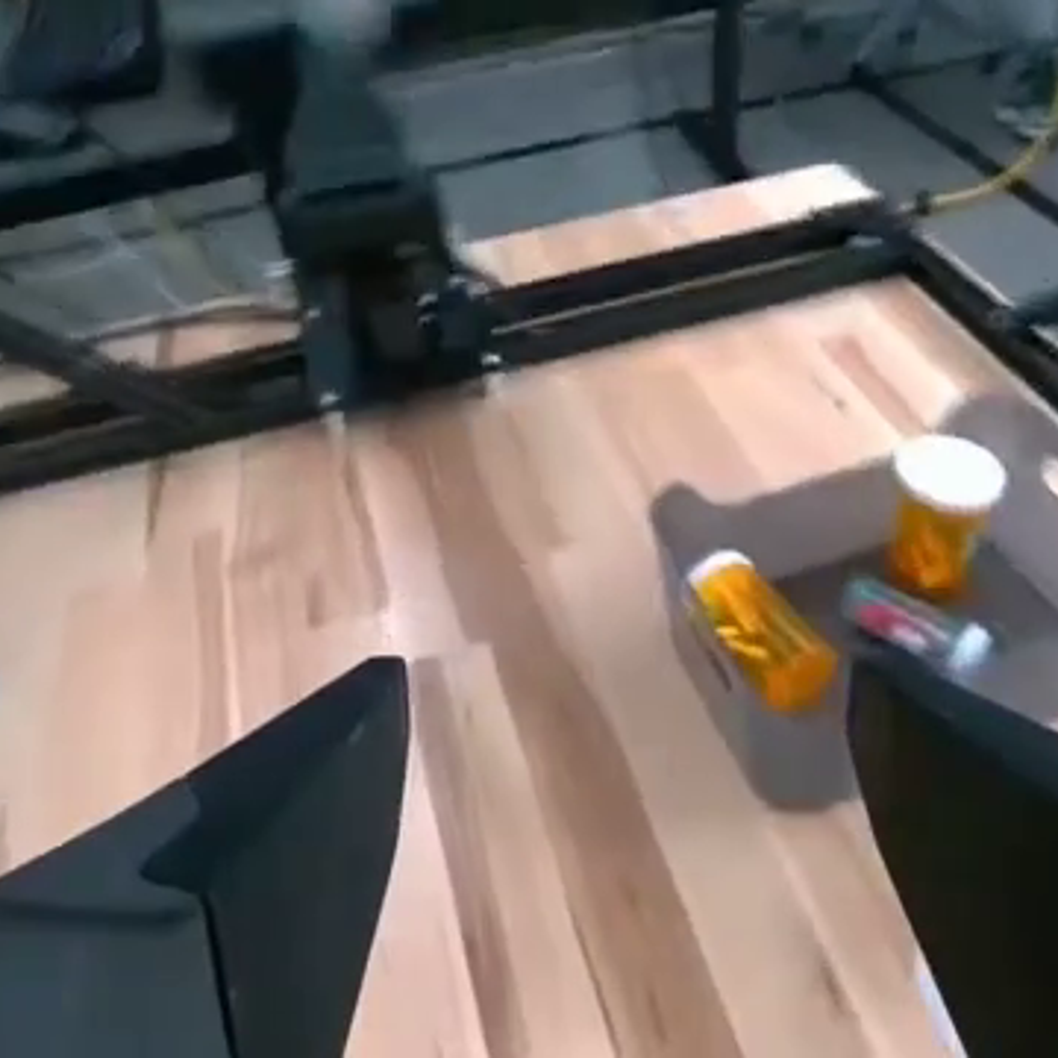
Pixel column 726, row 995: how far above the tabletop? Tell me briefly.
It's 0.0 cm up.
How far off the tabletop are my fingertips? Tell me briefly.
The drop is 28.9 cm.
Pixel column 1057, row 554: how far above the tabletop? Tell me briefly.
It's 2.9 cm up.
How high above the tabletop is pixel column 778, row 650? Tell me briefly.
It's 3.8 cm up.
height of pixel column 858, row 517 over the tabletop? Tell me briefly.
It's 2.9 cm up.
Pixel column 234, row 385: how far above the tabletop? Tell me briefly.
Its height is 1.8 cm.
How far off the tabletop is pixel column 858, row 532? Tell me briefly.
It's 1.9 cm up.
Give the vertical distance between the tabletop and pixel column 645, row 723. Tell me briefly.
Its height is 0.0 cm.
